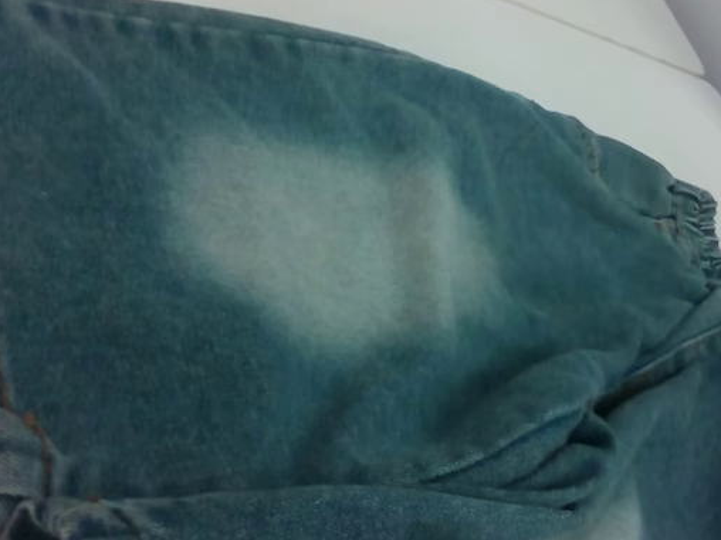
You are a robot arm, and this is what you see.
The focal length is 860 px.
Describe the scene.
A blue denim garment, which looks like a pair of jeans, fills most of the view. It has a large faded patch in the middle, bunched folds at the lower right and a gathered edge at the far right. A plain white surface shows behind it at the top right.
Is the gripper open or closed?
The gripper can't be seen in this photo, so there's no telling.
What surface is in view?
a plain white surface
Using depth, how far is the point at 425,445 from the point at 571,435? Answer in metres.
The Euclidean distance from the point at 425,445 to the point at 571,435 measures 0.062 metres.
